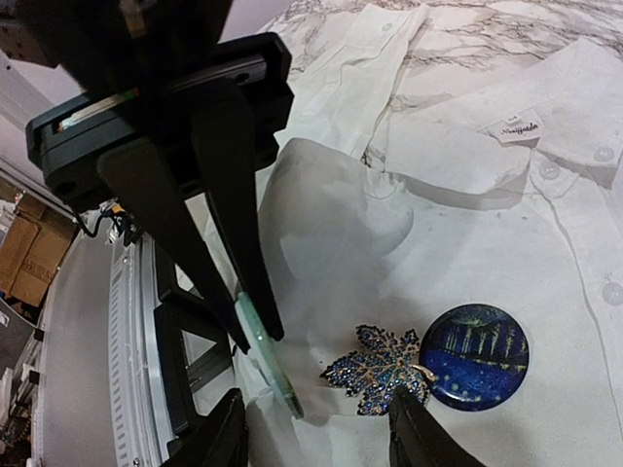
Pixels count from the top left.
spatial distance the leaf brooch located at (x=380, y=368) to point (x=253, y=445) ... 5.5 cm.
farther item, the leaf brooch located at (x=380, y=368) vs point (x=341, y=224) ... Point (x=341, y=224).
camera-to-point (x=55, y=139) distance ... 8.0 cm.
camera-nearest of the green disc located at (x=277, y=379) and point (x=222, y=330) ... The green disc located at (x=277, y=379).
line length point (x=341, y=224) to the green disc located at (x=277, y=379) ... 7.9 cm.
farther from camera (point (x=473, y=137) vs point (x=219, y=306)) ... Point (x=473, y=137).
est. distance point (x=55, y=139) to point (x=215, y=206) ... 5.9 cm.
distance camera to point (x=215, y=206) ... 9.7 cm.
